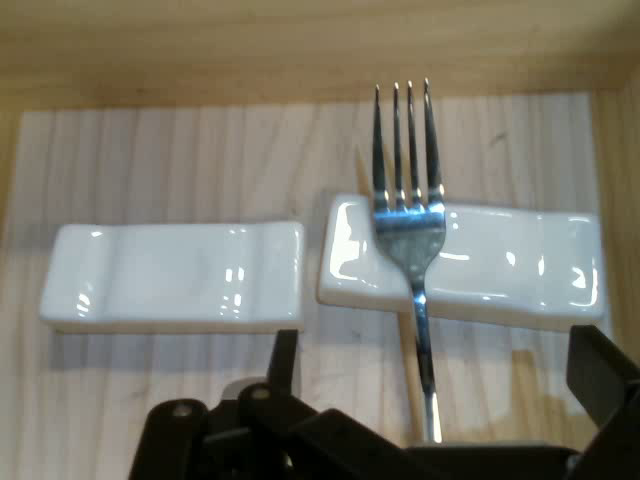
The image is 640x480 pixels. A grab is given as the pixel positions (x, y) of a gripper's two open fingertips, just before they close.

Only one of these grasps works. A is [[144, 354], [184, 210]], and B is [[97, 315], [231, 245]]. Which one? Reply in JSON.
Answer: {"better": "A", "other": "too_narrow"}

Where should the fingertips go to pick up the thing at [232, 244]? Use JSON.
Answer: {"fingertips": [[177, 359], [188, 206]]}

